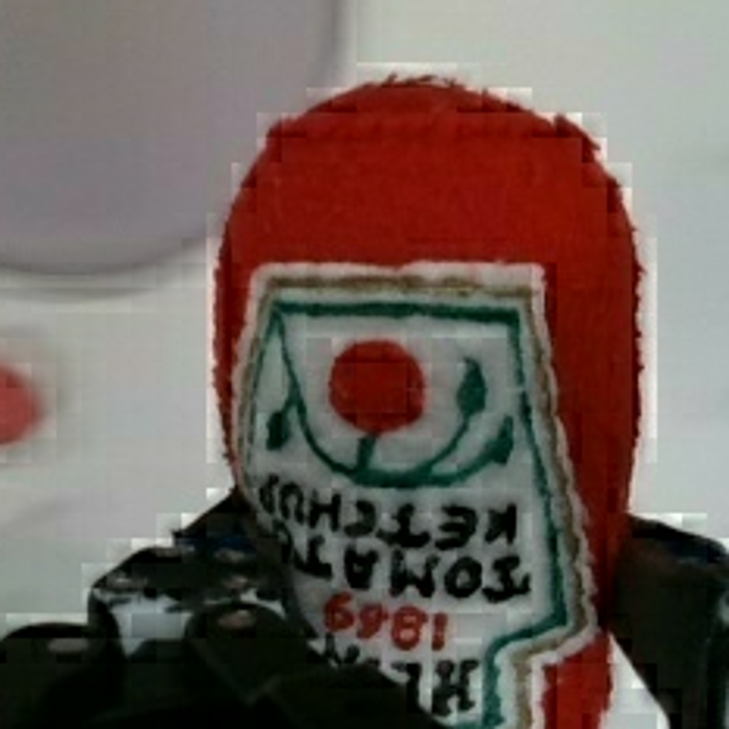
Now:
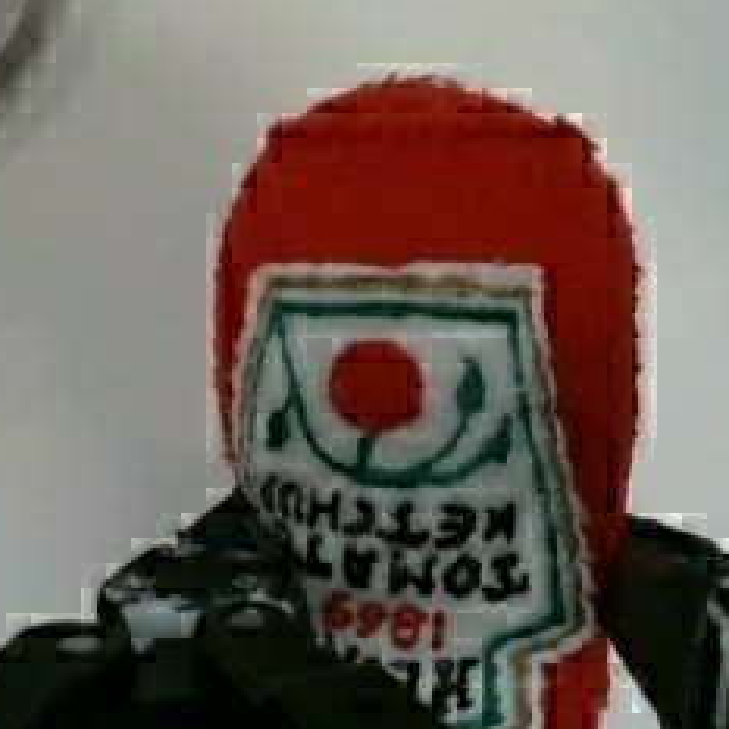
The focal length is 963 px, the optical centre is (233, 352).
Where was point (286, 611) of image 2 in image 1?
on the gripper
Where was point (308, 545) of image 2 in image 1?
moved
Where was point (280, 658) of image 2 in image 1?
on the gripper
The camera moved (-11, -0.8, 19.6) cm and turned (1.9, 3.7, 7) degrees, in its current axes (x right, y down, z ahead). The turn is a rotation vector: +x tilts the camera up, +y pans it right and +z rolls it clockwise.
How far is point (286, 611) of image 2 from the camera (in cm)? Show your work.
Same point in image 1: it moves with the camera, so can't triangulate
Estimated depth ≈ 11.2 cm
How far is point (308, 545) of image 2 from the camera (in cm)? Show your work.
Same point in image 1: it moved, so can't triangulate
Estimated depth ≈ 13.8 cm
